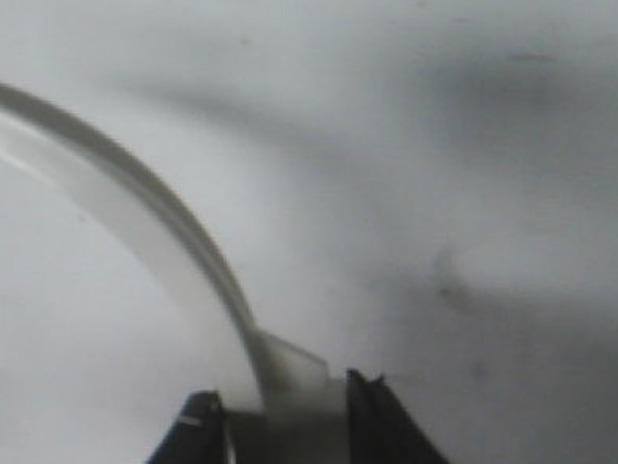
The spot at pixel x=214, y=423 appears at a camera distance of 0.100 m.
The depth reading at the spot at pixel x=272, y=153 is 0.188 m.
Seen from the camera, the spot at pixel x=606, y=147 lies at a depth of 0.181 m.
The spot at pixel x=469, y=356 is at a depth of 0.190 m.
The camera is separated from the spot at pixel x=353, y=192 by 0.188 m.
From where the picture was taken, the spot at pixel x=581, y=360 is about 0.187 m away.
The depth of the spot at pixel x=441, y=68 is 0.182 m.
